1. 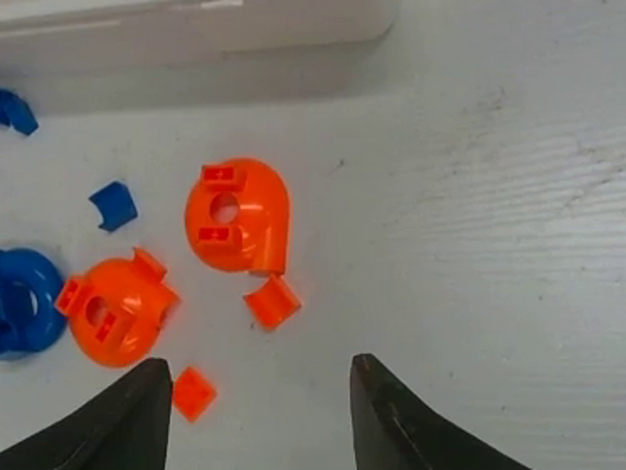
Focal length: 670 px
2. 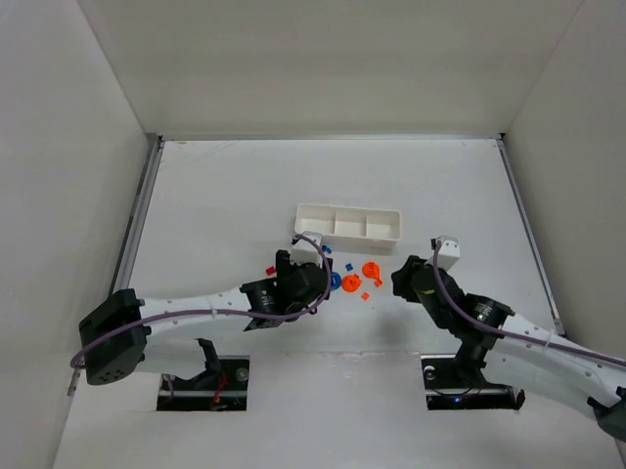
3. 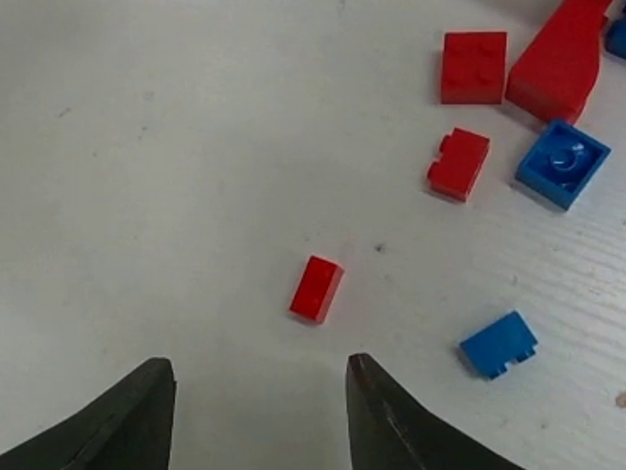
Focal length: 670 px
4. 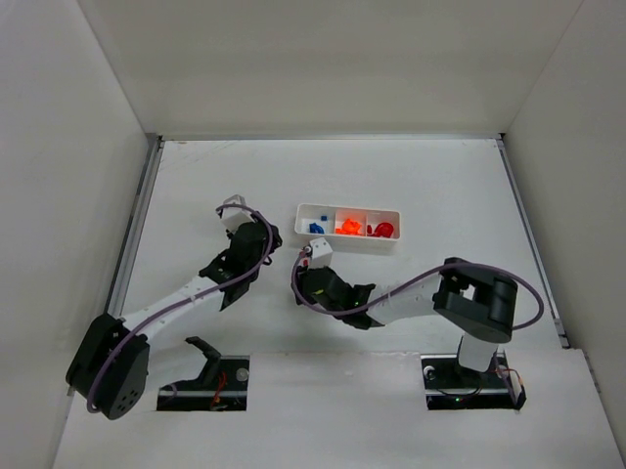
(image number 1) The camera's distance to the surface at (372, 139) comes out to 265 millimetres.
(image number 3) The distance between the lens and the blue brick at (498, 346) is 160 millimetres.
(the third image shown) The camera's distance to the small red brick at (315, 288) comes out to 173 millimetres.
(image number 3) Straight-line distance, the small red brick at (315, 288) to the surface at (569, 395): 67 millimetres.
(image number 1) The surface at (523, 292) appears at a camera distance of 237 millimetres.
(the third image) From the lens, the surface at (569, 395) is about 161 millimetres away.
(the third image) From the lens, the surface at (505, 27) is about 185 millimetres away.
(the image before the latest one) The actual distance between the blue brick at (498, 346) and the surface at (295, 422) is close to 56 millimetres.
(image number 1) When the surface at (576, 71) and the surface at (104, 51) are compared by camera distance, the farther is the surface at (104, 51).
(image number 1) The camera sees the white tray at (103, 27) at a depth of 259 millimetres.
